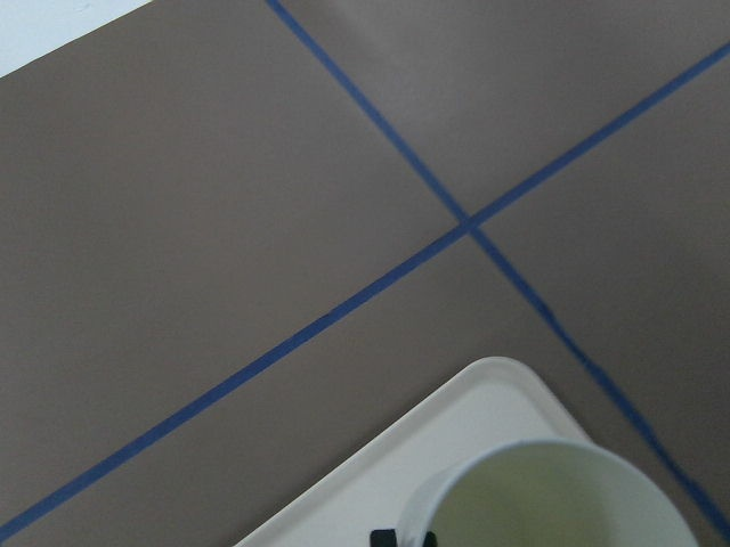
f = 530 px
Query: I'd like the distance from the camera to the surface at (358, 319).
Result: about 408 mm
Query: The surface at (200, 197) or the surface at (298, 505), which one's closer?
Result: the surface at (298, 505)
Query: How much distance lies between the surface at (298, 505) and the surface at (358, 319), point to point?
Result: about 137 mm
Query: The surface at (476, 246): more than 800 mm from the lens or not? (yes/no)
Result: no
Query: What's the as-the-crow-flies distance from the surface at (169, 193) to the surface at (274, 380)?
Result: about 194 mm
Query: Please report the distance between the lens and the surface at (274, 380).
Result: about 391 mm
